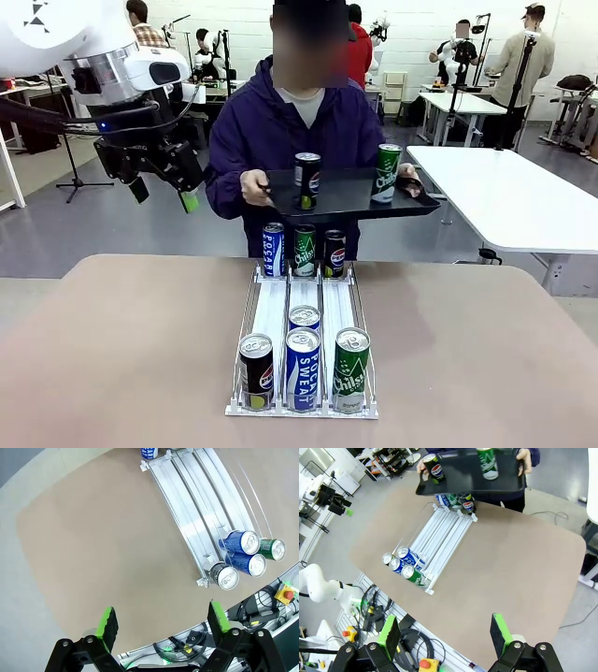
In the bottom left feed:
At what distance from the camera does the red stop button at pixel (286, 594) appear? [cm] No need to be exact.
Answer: Roughly 54 cm.
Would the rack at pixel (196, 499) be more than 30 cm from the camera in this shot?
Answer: Yes.
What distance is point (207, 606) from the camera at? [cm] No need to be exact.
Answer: Roughly 48 cm.
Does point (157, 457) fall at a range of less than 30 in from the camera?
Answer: Yes.
